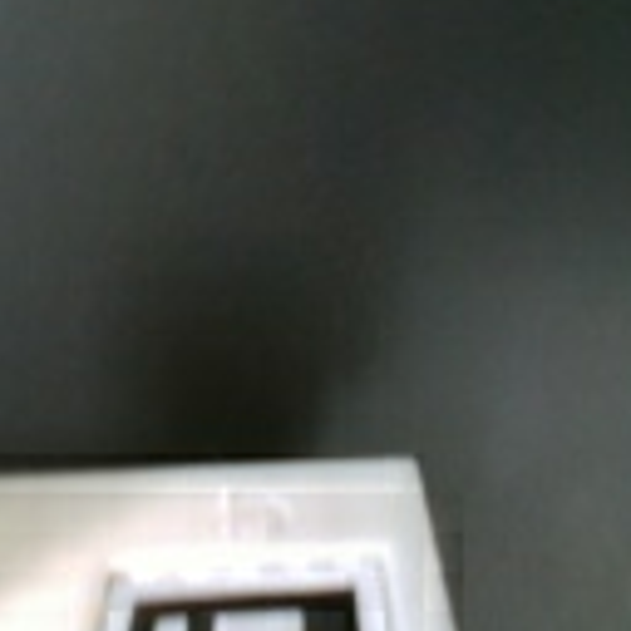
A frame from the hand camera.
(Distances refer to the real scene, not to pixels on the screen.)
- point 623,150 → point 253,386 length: 5.2 centimetres
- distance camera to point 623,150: 10.3 centimetres
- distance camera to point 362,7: 9.9 centimetres
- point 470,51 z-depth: 10.0 centimetres
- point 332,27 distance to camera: 9.9 centimetres
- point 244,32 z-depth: 9.9 centimetres
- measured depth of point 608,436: 11.0 centimetres
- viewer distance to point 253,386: 10.7 centimetres
